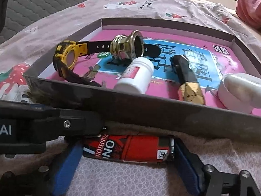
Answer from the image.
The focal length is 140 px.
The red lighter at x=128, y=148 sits 10.2 cm from the camera.
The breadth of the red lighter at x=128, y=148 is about 2.2 cm.
